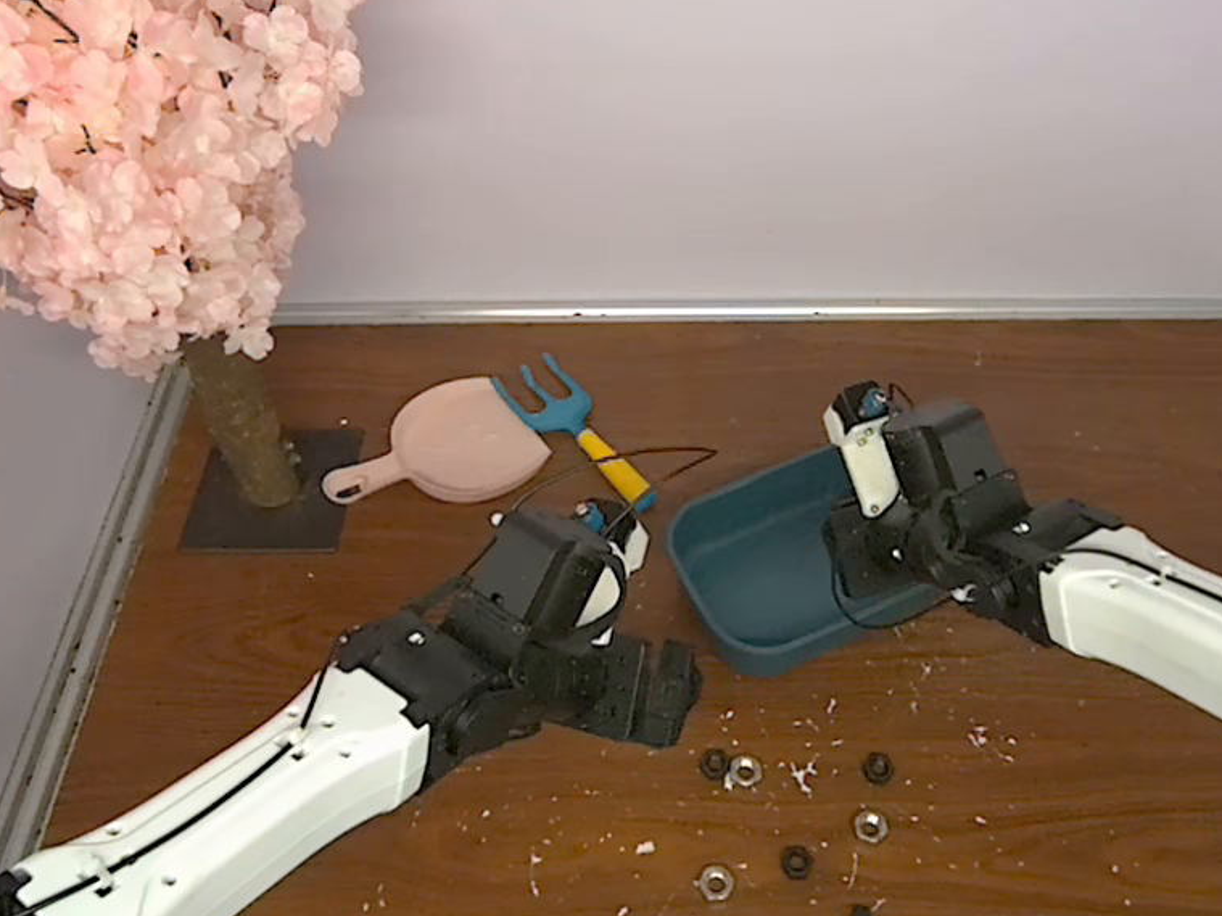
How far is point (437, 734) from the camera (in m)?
0.57
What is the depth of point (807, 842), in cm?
88.0
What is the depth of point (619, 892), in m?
0.86
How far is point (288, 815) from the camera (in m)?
0.50
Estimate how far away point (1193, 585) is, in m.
0.58
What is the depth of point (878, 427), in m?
0.73
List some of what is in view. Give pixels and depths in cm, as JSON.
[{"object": "dark square tree base", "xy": [313, 519], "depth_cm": 107.3}, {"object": "pink plastic dustpan", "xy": [454, 440], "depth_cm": 113.5}]
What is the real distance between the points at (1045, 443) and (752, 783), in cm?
45.1
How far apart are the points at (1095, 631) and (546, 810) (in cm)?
46.5
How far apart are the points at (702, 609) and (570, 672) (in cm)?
24.5
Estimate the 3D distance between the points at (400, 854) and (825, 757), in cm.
33.5
